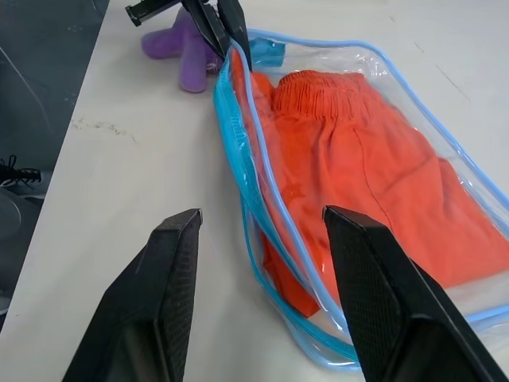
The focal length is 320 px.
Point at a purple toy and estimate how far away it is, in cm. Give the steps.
Location: (187, 60)
Opposite edges: (164, 30), (205, 86)
Size in pixels = √((205 − 164)² + (86 − 30)²) = 69 px
Physical size ≈ 6.5 cm
Depth = focal length × physical size ÷ size in pixels = 320 × 6.5 ÷ 69 = 30.1 cm
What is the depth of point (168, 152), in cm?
24.5
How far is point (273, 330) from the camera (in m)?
0.169
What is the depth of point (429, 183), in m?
0.226
